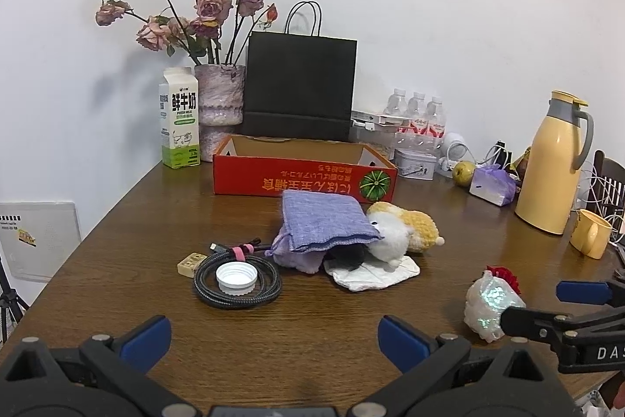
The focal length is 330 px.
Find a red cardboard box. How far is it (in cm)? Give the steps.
Position in the image: (249, 166)
Opposite edges: (213, 163), (396, 174)
Size in pixels = √((396 - 213)² + (174 - 163)²) = 183 px
Physical size ≈ 32.3 cm
Distance from the camera = focal length × physical size / size in pixels = 330 × 32.3 / 183 = 58.2 cm
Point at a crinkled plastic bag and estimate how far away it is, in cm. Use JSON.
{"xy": [490, 294], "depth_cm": 24.6}
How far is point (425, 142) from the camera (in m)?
0.824
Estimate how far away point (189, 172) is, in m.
0.680
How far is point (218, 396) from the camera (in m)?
0.211
